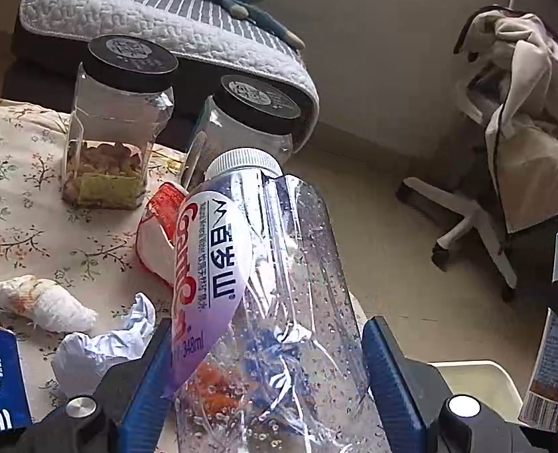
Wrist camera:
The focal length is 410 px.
<question>How far off is the point at <325, 76> from whoever took this picture in centimetres? Roughly is fine.</question>
<answer>Depth: 132 centimeters.</answer>
<question>How far off is the point at <288, 77> from whoever took this picture in centimetres? Roughly is fine.</question>
<answer>Depth: 66 centimeters.</answer>
<question>How far off is the point at <108, 164> from whoever took this picture in centimetres? Roughly is fine.</question>
<answer>Depth: 38 centimeters.</answer>
<question>How far off is the point at <457, 187> from whoever took this picture in centimetres? Roughly is fine.</question>
<answer>Depth: 157 centimeters.</answer>
